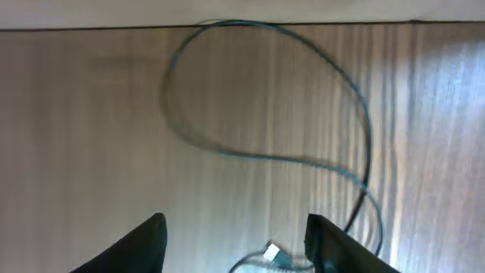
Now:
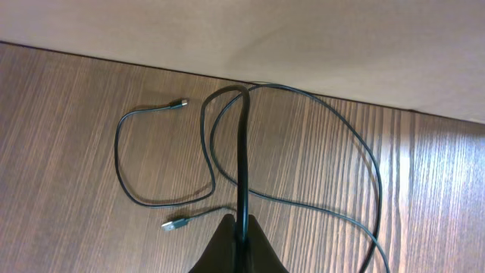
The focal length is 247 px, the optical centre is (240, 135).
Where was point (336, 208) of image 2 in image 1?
[319, 157]
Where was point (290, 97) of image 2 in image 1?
[251, 34]
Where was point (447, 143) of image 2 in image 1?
[463, 58]
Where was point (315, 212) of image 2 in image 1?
[295, 165]
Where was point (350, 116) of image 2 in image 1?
[329, 45]
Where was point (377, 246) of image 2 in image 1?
[367, 193]
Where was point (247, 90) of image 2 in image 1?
[195, 35]
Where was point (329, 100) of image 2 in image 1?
[300, 29]
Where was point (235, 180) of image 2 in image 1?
[203, 143]
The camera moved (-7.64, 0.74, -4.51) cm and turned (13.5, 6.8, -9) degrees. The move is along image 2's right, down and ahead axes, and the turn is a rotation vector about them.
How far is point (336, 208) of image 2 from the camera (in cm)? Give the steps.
In image 1: (319, 157)
Lens distortion: small
Without the rotation = (319, 157) rotated by (-13.5, -6.8, 9) degrees = (282, 227)
Shift in x = 282 - 336 = -54 px
Pixels from centre = 282 - 240 = 42 px
Depth = (focal length * move right - pixels from centre * move ahead) / shift = (247 * (-7.64) - 42 * (-4.51)) / (-54) = (-1887.08 - (-189.42)) / (-54) = -1697.66 / (-54) = 31.4 cm
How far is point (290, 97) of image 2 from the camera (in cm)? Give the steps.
In image 1: (251, 34)
Lens distortion: small
Without the rotation = (251, 34) rotated by (-13.5, -6.8, 9) degrees = (232, 97)
Shift in x = 232 - 290 = -58 px
Pixels from centre = 232 - 240 = -8 px
Depth = (focal length * move right - pixels from centre * move ahead) / shift = (247 * (-7.64) - (-8) * (-4.51)) / (-58) = (-1887.08 - 36.08) / (-58) = -1923.16 / (-58) = 33.2 cm
